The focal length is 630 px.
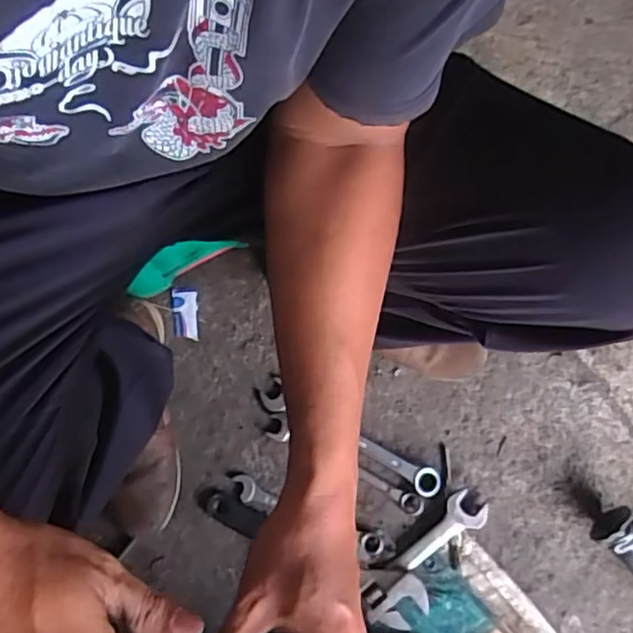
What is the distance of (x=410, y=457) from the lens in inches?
32.11

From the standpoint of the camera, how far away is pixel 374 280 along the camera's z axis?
40.5 centimetres

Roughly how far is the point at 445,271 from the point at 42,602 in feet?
0.981

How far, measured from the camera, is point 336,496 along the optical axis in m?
0.371

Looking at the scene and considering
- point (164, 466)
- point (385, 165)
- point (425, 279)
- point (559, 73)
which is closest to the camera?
point (385, 165)

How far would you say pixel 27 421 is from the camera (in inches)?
16.21

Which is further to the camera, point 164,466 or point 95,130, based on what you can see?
point 164,466

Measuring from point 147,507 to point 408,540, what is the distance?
327 mm

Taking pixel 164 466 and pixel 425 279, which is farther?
pixel 164 466

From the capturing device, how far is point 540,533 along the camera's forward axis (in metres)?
0.802

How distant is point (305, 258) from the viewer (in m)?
0.387

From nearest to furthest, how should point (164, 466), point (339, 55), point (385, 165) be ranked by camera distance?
point (339, 55) < point (385, 165) < point (164, 466)

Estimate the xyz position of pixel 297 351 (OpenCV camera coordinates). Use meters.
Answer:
(-0.012, 0.022, 0.391)

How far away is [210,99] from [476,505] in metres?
0.645

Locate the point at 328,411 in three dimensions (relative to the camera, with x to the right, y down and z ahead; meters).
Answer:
(0.007, 0.057, 0.378)

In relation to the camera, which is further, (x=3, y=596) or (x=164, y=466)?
(x=164, y=466)

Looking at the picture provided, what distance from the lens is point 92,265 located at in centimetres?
46.1

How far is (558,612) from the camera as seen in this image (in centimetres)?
78.7

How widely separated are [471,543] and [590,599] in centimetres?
16.3

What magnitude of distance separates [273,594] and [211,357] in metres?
0.505

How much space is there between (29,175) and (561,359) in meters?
0.679

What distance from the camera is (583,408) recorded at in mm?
822

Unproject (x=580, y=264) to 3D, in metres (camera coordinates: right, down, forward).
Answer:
(0.151, -0.030, 0.359)
